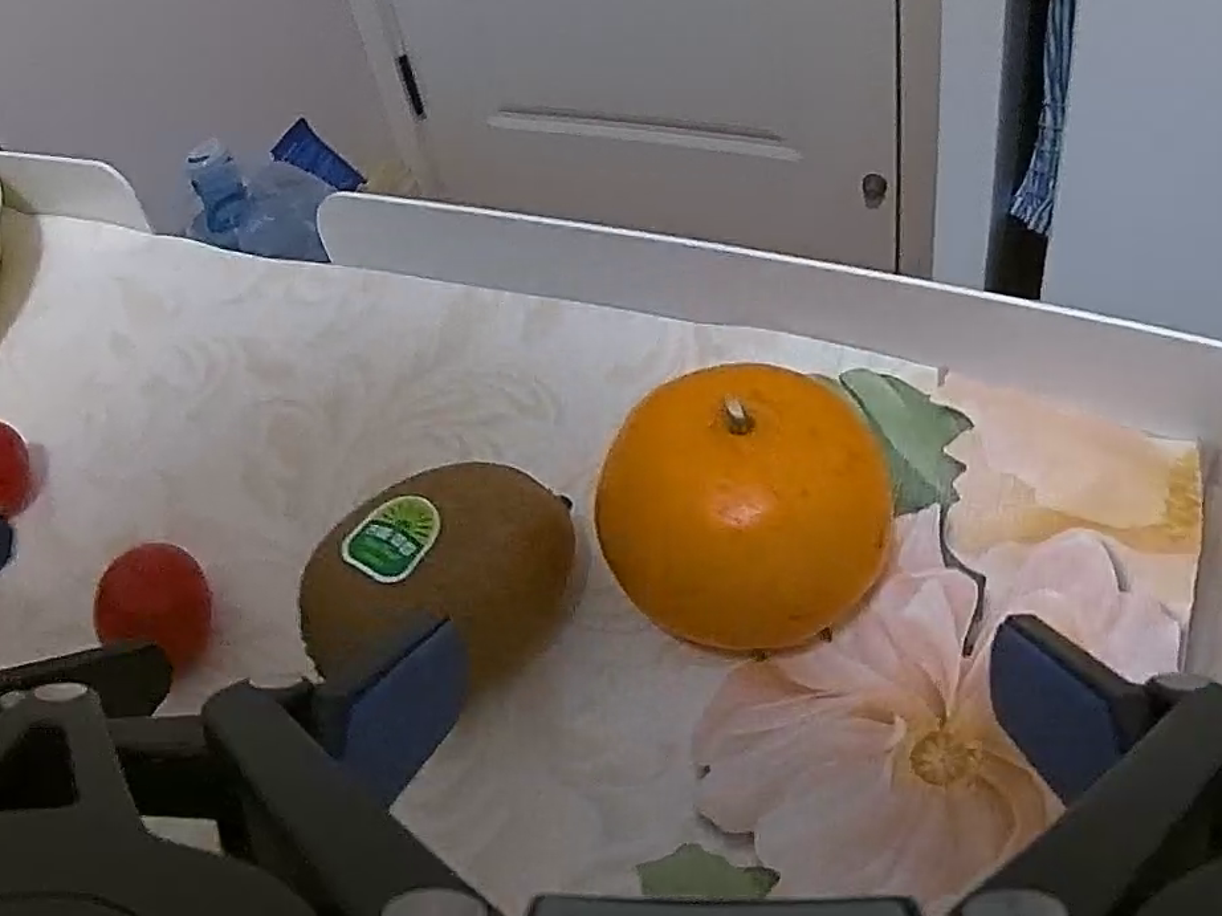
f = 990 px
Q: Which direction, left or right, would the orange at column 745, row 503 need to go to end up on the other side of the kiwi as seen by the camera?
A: left
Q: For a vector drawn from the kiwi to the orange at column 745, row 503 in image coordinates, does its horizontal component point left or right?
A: right
